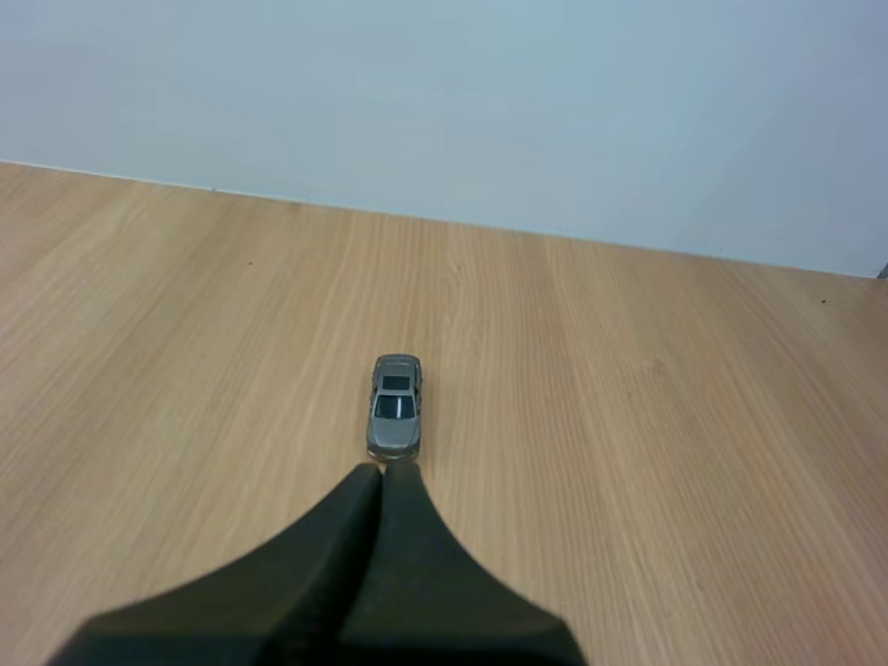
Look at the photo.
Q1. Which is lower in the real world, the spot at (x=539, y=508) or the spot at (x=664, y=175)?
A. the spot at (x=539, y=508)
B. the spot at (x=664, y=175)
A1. A

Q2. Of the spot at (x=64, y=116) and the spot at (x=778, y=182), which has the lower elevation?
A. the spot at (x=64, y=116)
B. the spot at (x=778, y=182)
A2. A

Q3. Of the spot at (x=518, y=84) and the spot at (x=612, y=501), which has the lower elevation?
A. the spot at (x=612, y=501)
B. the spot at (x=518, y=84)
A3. A

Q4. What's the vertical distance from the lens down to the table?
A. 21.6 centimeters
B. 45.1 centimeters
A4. A

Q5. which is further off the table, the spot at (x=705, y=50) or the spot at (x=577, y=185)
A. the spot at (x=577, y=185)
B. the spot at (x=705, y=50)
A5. B

